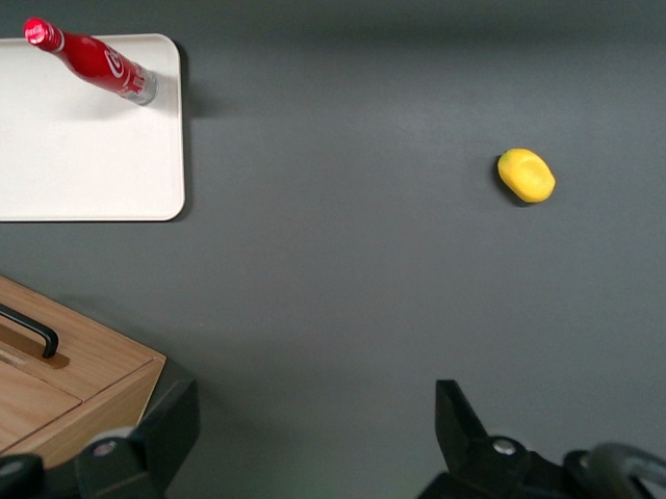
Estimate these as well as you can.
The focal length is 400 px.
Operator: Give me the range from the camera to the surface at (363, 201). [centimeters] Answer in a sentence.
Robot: I'd say 58.3 cm.
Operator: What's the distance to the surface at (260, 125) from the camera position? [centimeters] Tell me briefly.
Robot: 58.1 cm, roughly.
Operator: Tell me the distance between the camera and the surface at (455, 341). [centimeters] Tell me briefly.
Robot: Approximately 59.6 cm.
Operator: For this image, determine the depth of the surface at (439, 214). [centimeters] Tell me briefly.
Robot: Roughly 57.8 cm.
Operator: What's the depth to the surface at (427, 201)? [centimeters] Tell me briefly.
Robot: Maybe 57.7 cm.
